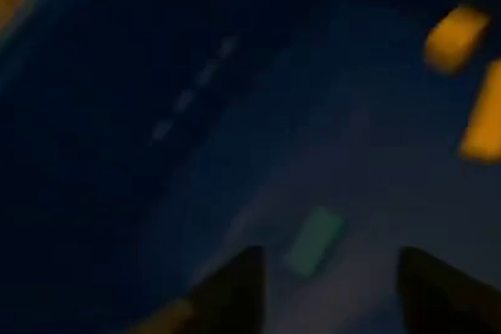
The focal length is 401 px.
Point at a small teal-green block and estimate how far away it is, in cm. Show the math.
Pixel: (315, 240)
Edge pixels: (296, 274), (332, 211)
Size in pixels = √((332 - 296)² + (274 - 211)²) = 73 px
True size ≈ 6.2 cm
Depth = focal length · true size / size in pixels = 401 · 6.2 / 73 = 34.1 cm
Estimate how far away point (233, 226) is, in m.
0.36
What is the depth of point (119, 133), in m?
0.32
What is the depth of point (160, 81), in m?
0.32
